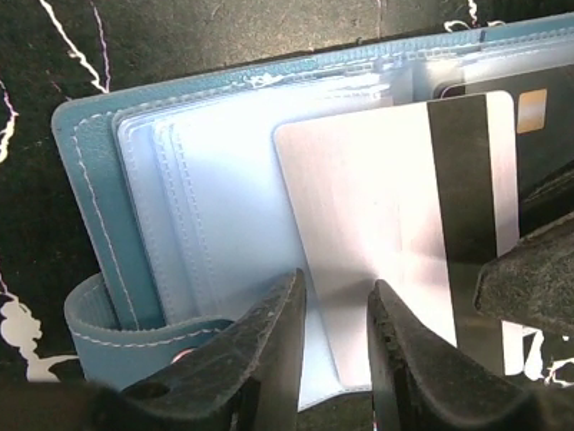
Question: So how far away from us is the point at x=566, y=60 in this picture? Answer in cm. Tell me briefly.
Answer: Along the camera's viewing axis, the point at x=566, y=60 is 14.0 cm out.

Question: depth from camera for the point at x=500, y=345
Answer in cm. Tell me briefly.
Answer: The camera sees the point at x=500, y=345 at a depth of 16.2 cm.

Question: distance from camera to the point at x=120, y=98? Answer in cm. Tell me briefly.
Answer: In camera coordinates, the point at x=120, y=98 has a depth of 12.1 cm.

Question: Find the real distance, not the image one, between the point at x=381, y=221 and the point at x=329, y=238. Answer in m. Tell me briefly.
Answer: The distance of the point at x=381, y=221 from the point at x=329, y=238 is about 0.014 m.

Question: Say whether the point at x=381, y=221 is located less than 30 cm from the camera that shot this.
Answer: Yes.

